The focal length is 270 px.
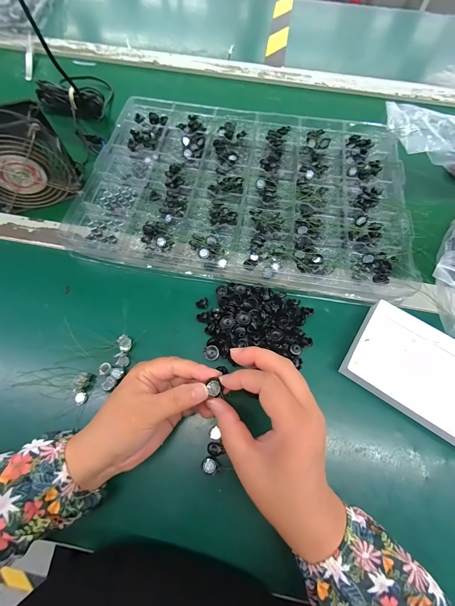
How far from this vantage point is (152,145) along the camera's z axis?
1.416 ft

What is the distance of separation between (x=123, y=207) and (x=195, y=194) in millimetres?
104

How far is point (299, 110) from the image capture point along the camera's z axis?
536mm

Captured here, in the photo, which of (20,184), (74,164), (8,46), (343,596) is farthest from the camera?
(8,46)

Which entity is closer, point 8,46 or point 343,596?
point 343,596

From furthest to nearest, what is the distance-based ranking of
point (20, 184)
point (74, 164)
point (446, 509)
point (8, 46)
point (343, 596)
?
point (8, 46) → point (74, 164) → point (20, 184) → point (446, 509) → point (343, 596)

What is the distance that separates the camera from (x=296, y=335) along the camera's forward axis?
320 millimetres

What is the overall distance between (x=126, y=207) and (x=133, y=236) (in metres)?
0.055

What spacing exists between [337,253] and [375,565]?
0.300 metres

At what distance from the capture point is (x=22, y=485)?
0.675ft

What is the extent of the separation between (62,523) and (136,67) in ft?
2.458

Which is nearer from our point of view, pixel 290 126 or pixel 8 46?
pixel 290 126

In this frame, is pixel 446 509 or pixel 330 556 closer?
pixel 330 556

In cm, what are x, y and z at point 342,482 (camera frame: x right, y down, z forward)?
(11.6, 18.0, 26.9)

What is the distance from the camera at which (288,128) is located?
1.447 ft

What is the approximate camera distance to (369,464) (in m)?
0.277

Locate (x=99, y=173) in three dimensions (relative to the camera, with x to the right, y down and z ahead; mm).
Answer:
(-185, -188, 388)

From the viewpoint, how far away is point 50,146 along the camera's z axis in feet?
1.118

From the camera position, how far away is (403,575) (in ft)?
0.610

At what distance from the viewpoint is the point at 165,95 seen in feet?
1.851

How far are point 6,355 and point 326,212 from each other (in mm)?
451

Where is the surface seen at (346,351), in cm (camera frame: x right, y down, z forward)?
(14.3, 5.8, 32.2)

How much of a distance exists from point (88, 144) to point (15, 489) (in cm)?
48.4
